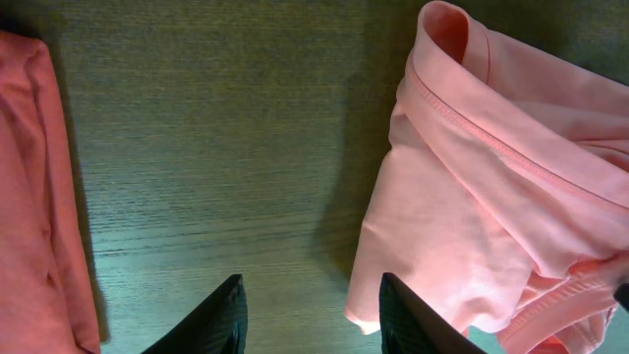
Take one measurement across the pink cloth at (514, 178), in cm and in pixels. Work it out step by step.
Real span ~ 16.9 cm
Edge pixels: (476, 326), (547, 54)
Span in pixels = sqrt((547 - 476)**2 + (326 - 54)**2) = 281 px
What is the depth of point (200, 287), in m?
0.23
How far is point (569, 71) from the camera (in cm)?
18.3
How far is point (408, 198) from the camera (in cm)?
18.1
